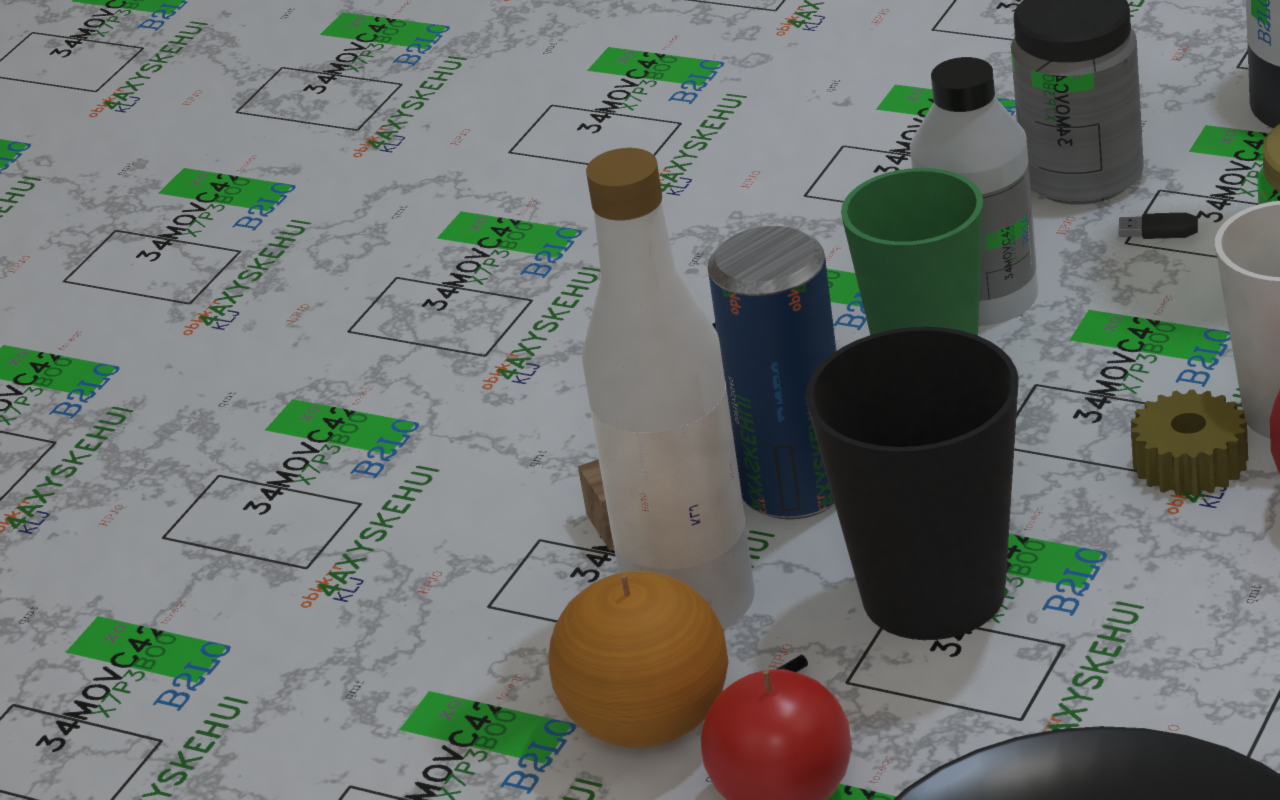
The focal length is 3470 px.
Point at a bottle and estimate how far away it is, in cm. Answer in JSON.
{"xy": [995, 168], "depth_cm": 167.5}
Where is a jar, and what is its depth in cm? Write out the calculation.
Location: (1078, 97)
Opposite edges: (1015, 104), (1139, 97)
Apparent size = √((1139 - 1015)² + (104 - 97)²) = 124 px
Real size ≈ 6.4 cm
Distance from the camera = focal length × real size / apparent size = 3470 × 6.4 / 124 = 179.1 cm
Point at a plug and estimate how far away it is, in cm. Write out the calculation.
Location: (1159, 225)
Opposite edges: (1119, 227), (1197, 224)
Apparent size = √((1197 - 1119)² + (227 - 224)²) = 78 px
Real size ≈ 3.9 cm
Distance from the camera = focal length × real size / apparent size = 3470 × 3.9 / 78 = 173.5 cm
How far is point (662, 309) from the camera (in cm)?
146.9
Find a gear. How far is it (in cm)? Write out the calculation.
Location: (1189, 442)
Opposite edges: (1131, 442), (1247, 442)
Apparent size = 1247 - 1131 = 116 px
Real size ≈ 5.3 cm
Distance from the camera = focal length × real size / apparent size = 3470 × 5.3 / 116 = 158.5 cm
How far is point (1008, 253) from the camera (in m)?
1.71
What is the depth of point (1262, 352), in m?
1.58
